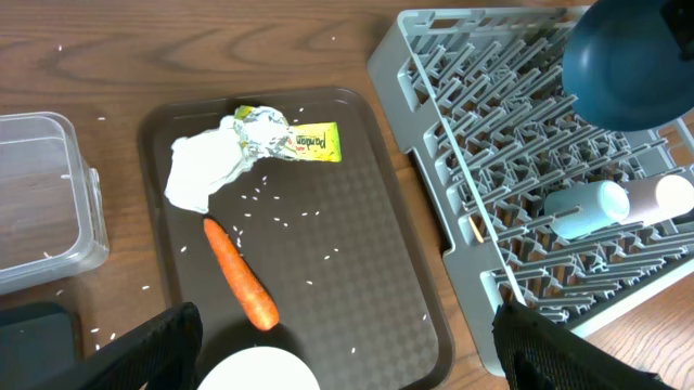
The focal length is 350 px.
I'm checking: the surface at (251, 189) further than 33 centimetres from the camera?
yes
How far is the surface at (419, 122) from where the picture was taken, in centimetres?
46.5 centimetres
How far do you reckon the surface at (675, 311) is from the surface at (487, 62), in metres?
0.530 metres
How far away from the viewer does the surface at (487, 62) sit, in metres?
0.613 metres
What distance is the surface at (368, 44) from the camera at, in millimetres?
562 millimetres
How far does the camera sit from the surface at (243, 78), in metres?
0.474 metres
